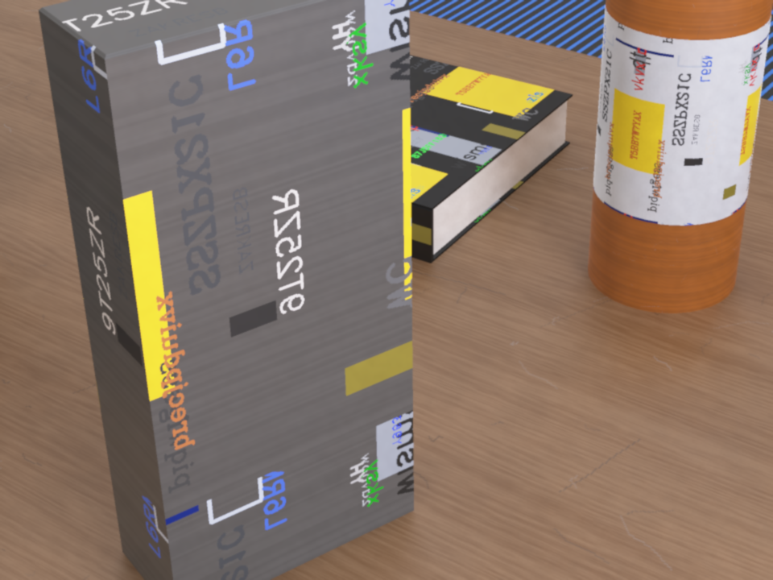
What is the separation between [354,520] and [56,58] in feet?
0.585

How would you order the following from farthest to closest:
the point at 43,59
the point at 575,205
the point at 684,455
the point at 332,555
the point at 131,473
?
the point at 43,59, the point at 575,205, the point at 684,455, the point at 332,555, the point at 131,473

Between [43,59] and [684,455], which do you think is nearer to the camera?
[684,455]

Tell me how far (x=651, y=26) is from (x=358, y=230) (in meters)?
0.166

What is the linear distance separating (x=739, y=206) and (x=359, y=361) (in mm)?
201

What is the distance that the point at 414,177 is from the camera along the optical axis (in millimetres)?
615

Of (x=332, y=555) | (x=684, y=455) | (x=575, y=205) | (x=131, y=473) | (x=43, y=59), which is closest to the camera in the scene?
(x=131, y=473)

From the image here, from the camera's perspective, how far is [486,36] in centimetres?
80.7

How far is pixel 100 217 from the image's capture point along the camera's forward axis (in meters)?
0.374

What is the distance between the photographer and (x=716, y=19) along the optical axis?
50.5cm

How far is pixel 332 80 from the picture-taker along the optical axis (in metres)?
0.377

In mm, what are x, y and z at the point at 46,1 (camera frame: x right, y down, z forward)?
(-203, -172, 864)

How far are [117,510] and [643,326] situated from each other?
223 millimetres

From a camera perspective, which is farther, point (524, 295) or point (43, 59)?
point (43, 59)

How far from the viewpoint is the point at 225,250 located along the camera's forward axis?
0.381 m

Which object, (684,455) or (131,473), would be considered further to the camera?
(684,455)

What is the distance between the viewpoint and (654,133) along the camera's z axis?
20.94 inches

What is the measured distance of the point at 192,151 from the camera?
361mm

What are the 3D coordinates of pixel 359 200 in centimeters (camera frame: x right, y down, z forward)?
(-0.7, -2.5, 40.1)

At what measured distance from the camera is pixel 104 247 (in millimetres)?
379

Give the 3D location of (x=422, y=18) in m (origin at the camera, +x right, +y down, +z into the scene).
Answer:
(0.021, -0.155, 0.830)

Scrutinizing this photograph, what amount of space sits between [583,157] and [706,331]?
0.490 feet

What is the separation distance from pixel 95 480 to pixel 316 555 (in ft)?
0.284
